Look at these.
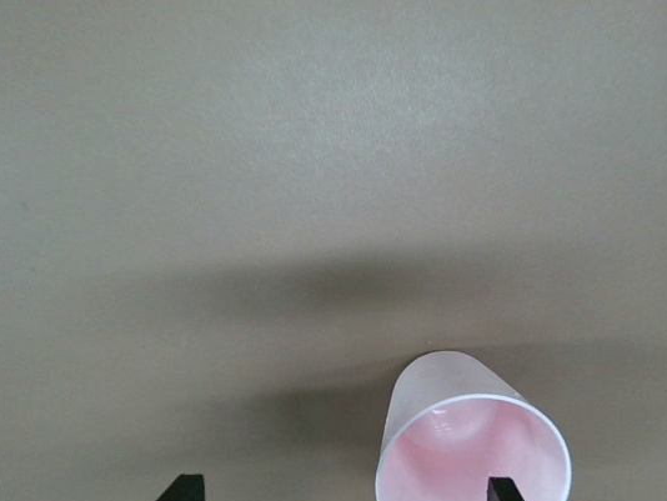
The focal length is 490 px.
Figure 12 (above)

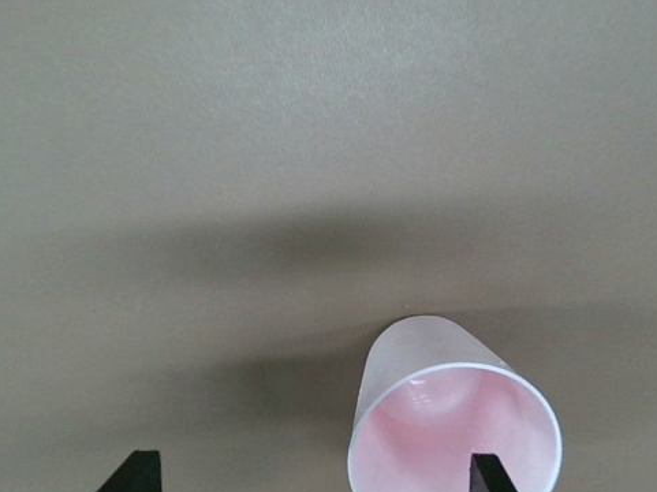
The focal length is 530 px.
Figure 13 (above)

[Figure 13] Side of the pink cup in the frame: right.
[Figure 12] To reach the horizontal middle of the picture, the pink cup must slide left.
